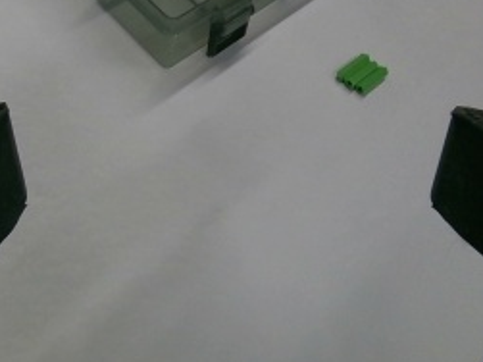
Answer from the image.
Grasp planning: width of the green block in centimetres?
Something like 2.1 centimeters.
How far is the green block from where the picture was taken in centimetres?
Roughly 24.0 centimeters.
